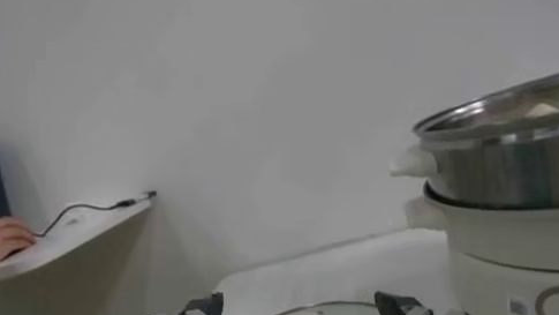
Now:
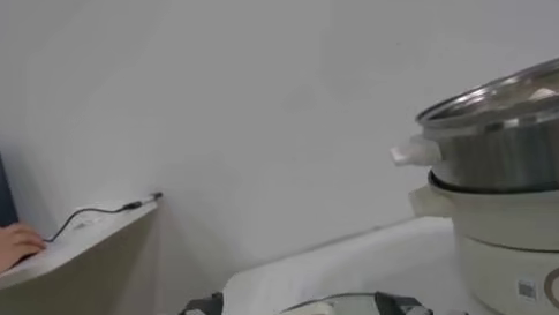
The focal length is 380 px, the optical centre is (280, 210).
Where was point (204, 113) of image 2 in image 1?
[202, 113]
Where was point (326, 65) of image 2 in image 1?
[327, 70]
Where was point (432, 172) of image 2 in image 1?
[428, 183]
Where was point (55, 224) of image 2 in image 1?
[47, 218]
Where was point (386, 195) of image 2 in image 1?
[382, 203]
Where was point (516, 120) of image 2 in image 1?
[514, 136]
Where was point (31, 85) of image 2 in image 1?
[29, 78]
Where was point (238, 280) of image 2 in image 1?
[231, 282]
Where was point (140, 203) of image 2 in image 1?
[133, 201]
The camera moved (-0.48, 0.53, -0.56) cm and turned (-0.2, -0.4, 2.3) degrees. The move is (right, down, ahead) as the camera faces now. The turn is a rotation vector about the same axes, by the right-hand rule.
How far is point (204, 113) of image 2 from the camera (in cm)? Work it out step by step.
Match in image 1: (202, 113)
Lens distortion: small
Without the rotation = (202, 113) rotated by (0.2, 0.4, -2.3) degrees = (201, 115)
Parallax in x = 201 - 204 = -3 px, too small to triangulate
Estimated depth ≈ 76.1 cm
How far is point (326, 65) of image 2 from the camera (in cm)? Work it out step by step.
Match in image 1: (327, 70)
Lens distortion: small
Without the rotation = (327, 70) rotated by (0.2, 0.4, -2.3) degrees = (324, 67)
Parallax in x = 324 - 326 = -2 px, too small to triangulate
Estimated depth ≈ 70.3 cm
